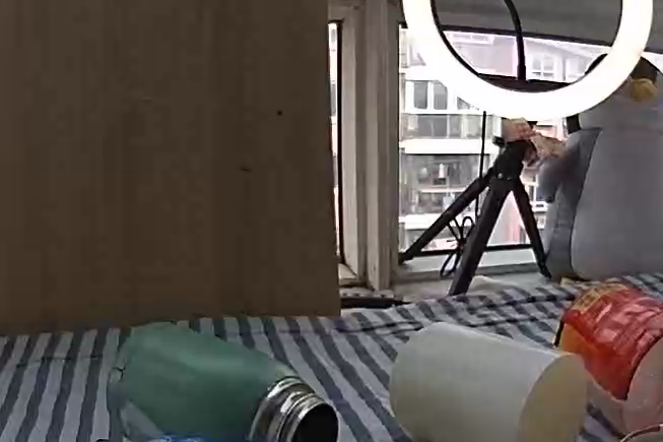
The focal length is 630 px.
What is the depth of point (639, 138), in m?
0.721
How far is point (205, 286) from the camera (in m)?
0.589
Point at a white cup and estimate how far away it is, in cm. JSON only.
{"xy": [479, 395], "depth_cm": 31.8}
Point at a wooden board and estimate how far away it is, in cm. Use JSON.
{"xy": [73, 129], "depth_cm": 53.4}
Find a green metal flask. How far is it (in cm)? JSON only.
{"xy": [175, 382], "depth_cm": 31.1}
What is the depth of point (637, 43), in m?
0.558
